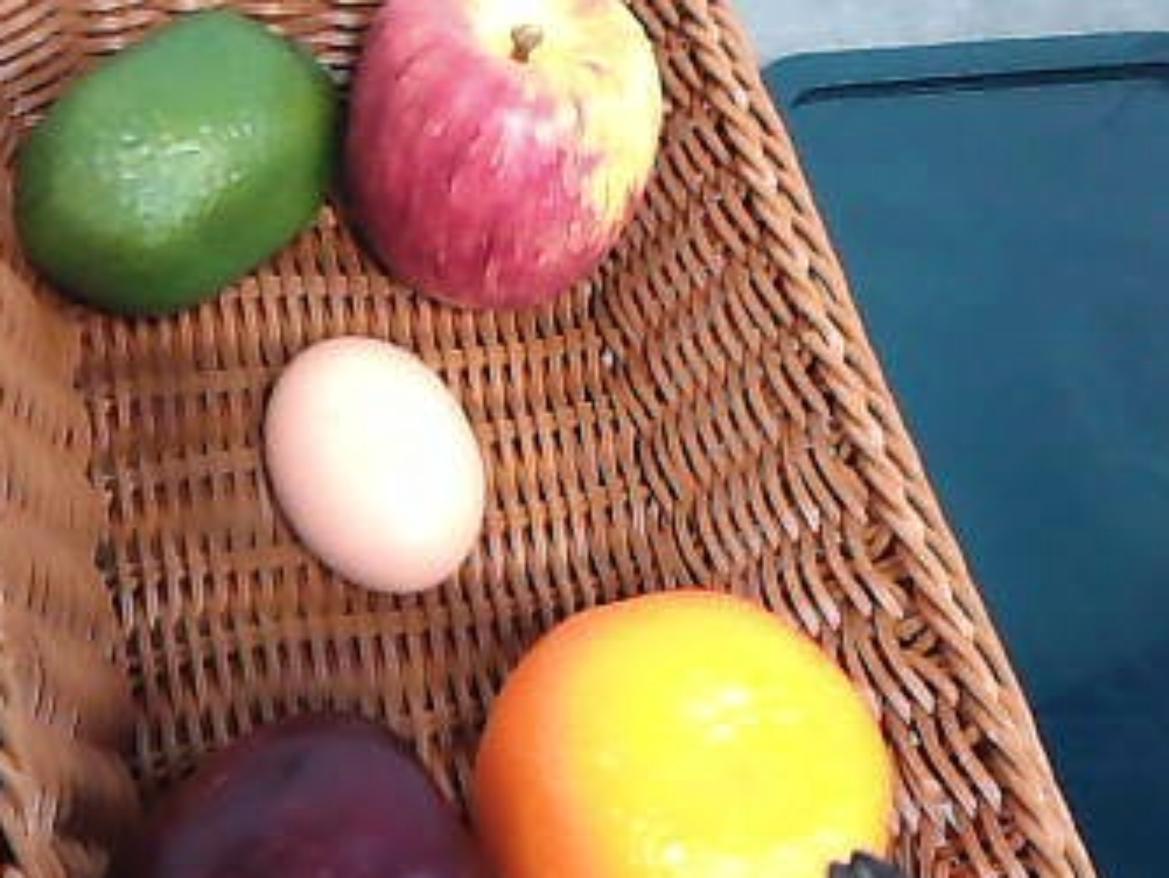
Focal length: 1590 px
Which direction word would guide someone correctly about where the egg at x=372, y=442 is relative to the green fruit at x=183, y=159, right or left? right
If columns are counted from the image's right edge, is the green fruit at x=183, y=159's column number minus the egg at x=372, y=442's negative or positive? positive
